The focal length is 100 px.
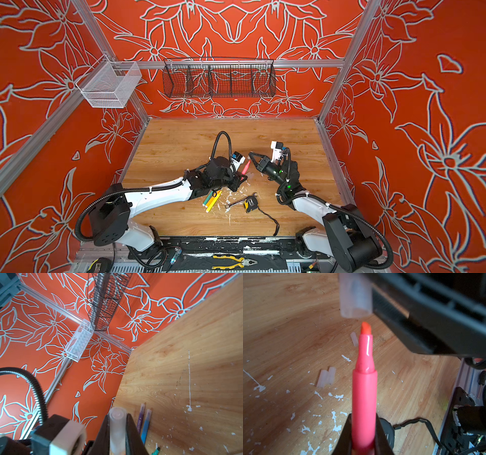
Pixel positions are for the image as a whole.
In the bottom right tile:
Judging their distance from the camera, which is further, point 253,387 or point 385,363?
point 385,363

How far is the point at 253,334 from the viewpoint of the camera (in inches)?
8.29

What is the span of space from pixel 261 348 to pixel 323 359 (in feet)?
0.412

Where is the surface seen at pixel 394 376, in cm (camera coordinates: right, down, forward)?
(8.4, 3.3, 29.5)

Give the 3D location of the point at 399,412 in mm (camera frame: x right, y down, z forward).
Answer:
(86, 111, 261)

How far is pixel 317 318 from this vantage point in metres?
0.279

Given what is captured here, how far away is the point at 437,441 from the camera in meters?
0.260

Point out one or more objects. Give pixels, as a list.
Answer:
- pink pen (364, 391)
- clear pen cap (355, 299)

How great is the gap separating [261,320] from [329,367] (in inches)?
7.37

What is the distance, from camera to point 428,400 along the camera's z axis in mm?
303

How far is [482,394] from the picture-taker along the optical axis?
39.5 cm

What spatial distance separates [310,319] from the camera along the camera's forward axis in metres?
0.271

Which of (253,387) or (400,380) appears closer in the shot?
(253,387)

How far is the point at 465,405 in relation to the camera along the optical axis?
13.32 inches

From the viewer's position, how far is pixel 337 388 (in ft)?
0.758

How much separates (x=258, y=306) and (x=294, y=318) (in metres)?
0.082

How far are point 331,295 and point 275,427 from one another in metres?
0.354
